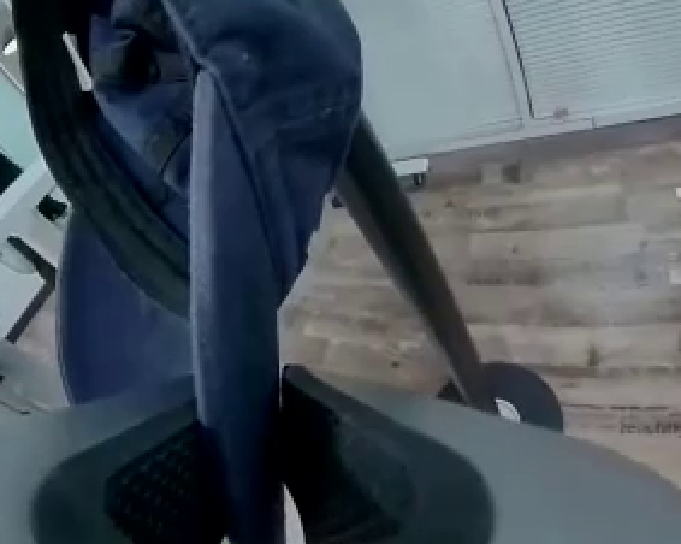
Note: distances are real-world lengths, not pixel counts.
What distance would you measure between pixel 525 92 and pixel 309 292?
3.159ft

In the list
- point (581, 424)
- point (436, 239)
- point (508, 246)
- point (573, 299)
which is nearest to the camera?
point (581, 424)

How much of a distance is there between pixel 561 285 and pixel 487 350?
0.232 metres

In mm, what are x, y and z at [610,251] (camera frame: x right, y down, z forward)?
(650, -23, 807)

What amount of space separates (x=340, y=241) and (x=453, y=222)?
1.365ft

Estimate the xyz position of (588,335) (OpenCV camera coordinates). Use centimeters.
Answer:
(53.6, 15.4, 75.0)

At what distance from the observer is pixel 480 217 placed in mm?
1059

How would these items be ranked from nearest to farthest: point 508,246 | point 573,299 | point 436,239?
point 573,299, point 508,246, point 436,239

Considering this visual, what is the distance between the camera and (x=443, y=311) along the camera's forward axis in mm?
378

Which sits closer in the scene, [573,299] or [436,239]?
[573,299]

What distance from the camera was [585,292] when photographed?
79.6 cm

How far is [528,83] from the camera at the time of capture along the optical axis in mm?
990

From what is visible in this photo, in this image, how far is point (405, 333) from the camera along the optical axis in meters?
1.000

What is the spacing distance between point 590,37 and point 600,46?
0.042 metres

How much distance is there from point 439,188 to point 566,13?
0.663 m

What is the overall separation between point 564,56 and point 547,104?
168mm

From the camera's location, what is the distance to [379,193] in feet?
0.862

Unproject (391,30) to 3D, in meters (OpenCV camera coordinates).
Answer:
(0.183, -0.745, 0.989)

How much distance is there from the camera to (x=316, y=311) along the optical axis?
1186mm

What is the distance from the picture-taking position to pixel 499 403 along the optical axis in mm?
774

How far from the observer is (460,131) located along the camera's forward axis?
1.231 metres

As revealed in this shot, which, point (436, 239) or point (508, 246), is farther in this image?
point (436, 239)
